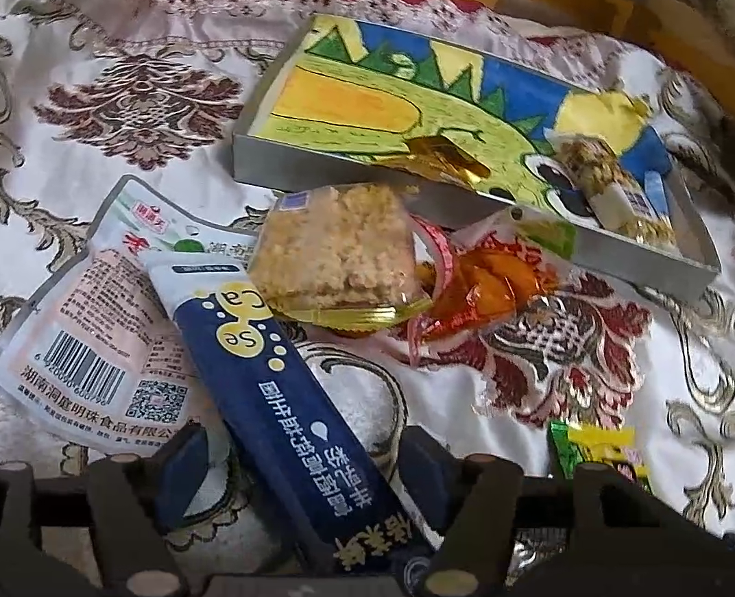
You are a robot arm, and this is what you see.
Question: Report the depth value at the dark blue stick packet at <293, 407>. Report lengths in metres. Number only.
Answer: 0.150

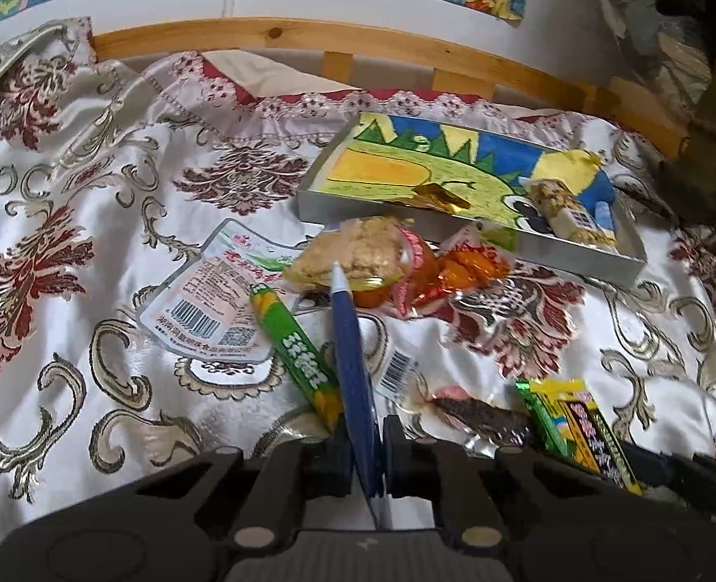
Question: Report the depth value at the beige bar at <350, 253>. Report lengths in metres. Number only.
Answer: 0.271

